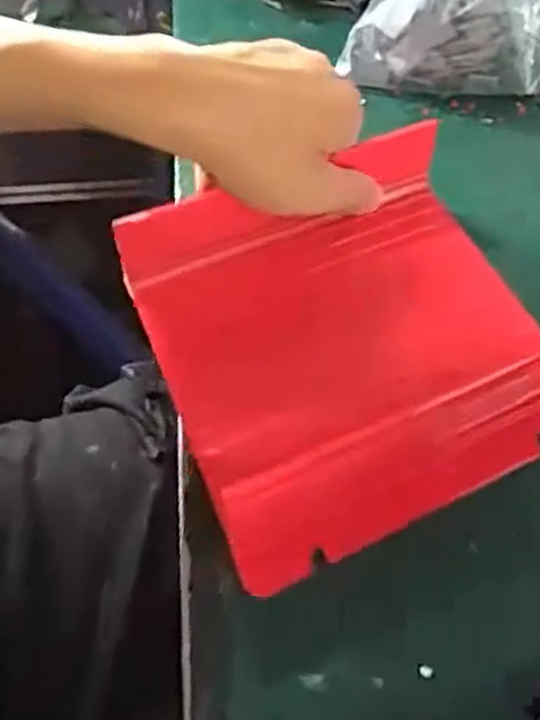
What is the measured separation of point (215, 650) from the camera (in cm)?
31.3

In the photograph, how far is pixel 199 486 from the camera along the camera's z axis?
1.105 ft

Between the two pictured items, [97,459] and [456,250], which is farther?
[97,459]

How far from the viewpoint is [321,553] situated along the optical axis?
326mm

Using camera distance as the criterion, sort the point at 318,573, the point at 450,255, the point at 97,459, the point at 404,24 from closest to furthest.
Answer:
the point at 318,573, the point at 450,255, the point at 404,24, the point at 97,459

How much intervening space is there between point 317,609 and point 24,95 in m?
0.225

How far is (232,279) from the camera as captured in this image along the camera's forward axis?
0.383 metres

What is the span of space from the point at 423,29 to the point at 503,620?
0.313 m

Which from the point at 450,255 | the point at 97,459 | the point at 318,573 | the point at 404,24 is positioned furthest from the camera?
the point at 97,459

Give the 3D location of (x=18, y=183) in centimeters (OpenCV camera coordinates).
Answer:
(-39.9, -28.4, 123.0)

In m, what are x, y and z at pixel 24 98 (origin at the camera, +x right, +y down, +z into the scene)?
(-0.096, -0.102, 0.295)

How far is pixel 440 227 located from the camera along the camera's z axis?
0.392m

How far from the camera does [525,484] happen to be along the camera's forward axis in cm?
33.4

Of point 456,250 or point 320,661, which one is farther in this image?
point 456,250

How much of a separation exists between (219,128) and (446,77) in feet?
0.714

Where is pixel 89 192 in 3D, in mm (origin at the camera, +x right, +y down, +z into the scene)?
(-289, -271, 1236)

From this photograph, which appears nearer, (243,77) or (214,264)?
(243,77)

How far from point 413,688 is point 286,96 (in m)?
0.225

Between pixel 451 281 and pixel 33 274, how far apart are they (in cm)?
83.5

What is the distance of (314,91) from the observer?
322mm

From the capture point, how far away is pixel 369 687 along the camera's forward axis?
11.89 inches

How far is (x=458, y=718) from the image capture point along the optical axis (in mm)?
293

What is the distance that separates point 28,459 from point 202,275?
0.598 feet
